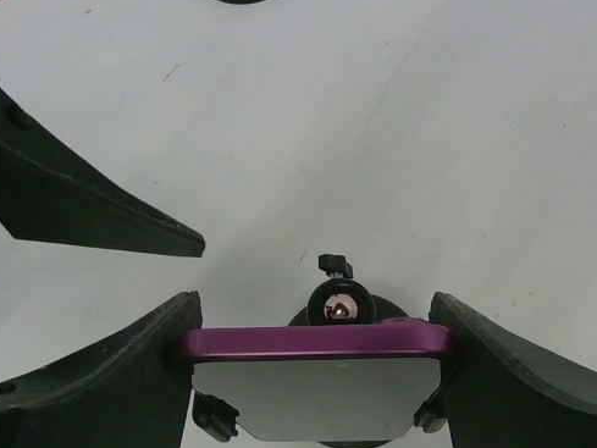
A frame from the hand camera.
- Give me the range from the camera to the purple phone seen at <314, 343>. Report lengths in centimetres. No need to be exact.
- Around 11 centimetres.
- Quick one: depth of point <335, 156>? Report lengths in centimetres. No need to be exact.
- That's 43 centimetres.
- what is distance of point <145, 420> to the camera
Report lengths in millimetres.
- It's about 101 millimetres away.
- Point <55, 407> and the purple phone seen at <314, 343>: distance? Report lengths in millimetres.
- Approximately 57 millimetres.
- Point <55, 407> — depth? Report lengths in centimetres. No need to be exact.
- 7 centimetres, roughly.
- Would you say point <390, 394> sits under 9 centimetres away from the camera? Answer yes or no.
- No.
